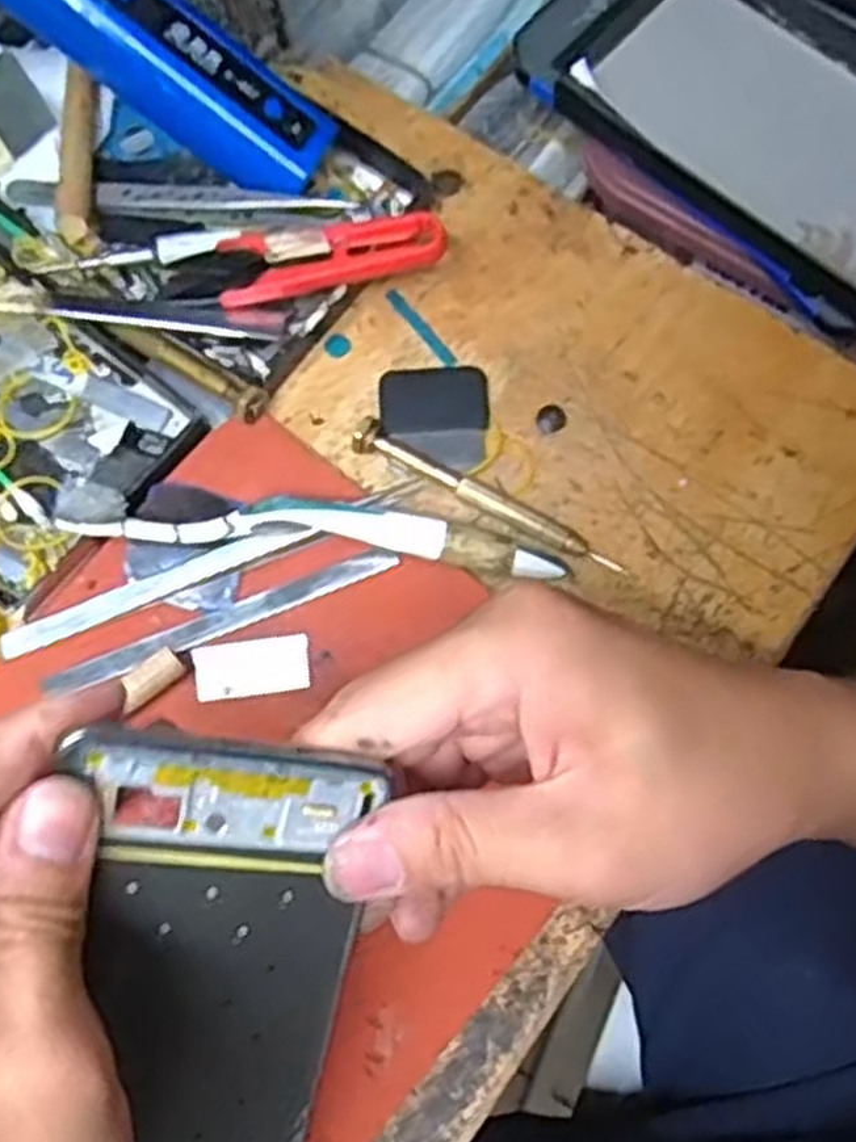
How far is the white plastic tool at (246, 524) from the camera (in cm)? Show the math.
Edge pixels: (54, 519), (446, 541)
Real span parallel to the image plane ≈ 13.4 cm
Apparent span = √((446 - 54)² + (541 - 519)²) = 393 px
Focal length ≈ 1030 px
Depth = focal length × real span / apparent span = 1030 × 13.4 / 393 = 35.1 cm
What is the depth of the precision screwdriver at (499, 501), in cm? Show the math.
Edge pixels: (357, 429), (619, 574)
Real span parallel to the image plane ≈ 10.6 cm
Apparent span = √((619 - 357)² + (574 - 429)²) = 299 px
Depth = focal length × real span / apparent span = 1030 × 10.6 / 299 = 36.5 cm
